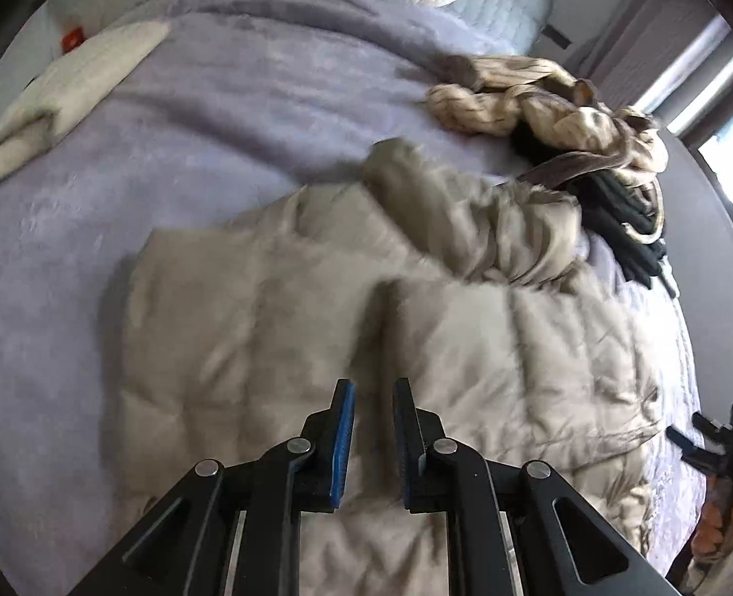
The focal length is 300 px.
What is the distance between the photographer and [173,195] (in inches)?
8.26

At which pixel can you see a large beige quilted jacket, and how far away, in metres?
[352, 317], 0.170 metres

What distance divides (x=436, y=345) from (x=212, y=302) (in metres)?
0.134

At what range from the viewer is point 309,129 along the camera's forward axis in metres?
0.282

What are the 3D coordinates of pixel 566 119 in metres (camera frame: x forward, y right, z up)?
(0.316, 0.299, 0.274)

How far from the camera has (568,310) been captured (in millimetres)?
225

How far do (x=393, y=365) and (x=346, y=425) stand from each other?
3.33 inches

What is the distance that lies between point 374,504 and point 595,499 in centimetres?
22.0

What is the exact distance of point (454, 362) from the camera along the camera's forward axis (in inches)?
7.04

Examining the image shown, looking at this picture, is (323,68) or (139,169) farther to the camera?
(323,68)

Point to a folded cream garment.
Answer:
(73, 93)

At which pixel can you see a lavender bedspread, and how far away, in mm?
[175, 136], 242 mm

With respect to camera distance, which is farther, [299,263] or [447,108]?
[447,108]

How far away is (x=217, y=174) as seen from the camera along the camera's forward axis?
0.764 ft

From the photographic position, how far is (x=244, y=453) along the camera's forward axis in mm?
129

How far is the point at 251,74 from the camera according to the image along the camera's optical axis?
1.066 ft

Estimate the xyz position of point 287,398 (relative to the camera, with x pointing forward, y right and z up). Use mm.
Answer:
(145, -41, -52)

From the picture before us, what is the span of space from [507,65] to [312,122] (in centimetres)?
47.6

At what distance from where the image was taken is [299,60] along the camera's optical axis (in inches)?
15.06

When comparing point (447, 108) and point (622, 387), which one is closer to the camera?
point (622, 387)
